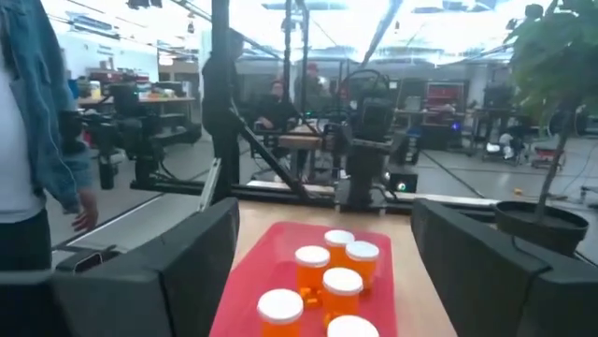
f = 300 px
Your fingertips get to the white cap near (281, 302) if you move the hand 27 millimetres to the left, 175 millimetres down and 138 millimetres forward.
To face the pill bottle near (312, 256) head-on, the arm should shift in its camera frame down.
Only counting the approach direction, the pill bottle near (312, 256) is forward of the fingertip plane by 234 millimetres.
